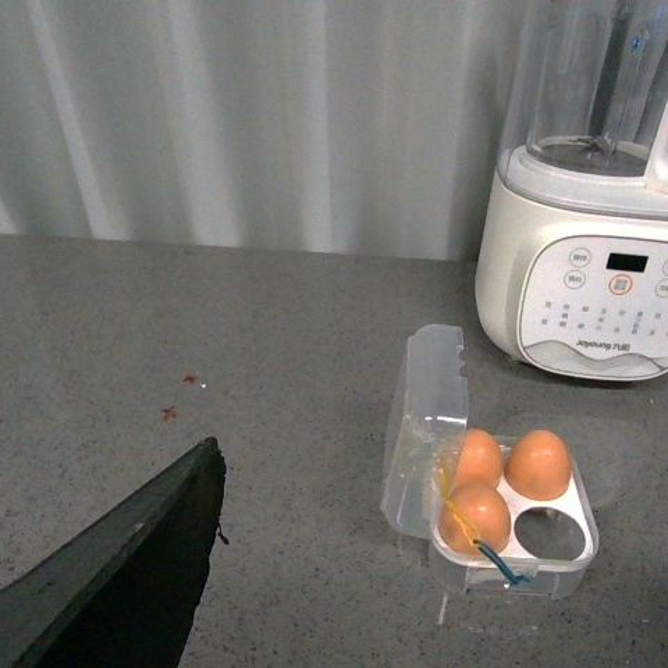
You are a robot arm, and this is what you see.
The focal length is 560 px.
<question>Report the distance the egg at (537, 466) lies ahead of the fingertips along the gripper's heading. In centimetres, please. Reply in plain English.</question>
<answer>The forward offset of the egg at (537, 466) from the gripper's fingertips along the gripper's axis is 18.7 cm.</answer>
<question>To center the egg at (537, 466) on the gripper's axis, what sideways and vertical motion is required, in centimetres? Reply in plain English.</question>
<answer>Depth aside, aligning with the egg at (537, 466) needs a move of 7.9 cm right and 17.4 cm down.</answer>
